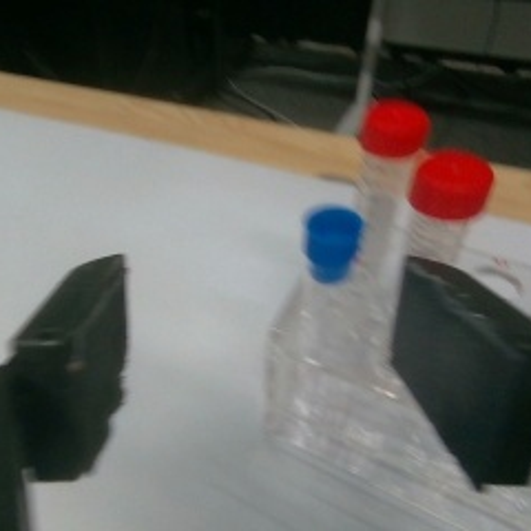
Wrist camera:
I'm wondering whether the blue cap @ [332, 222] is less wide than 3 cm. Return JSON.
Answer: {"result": true}
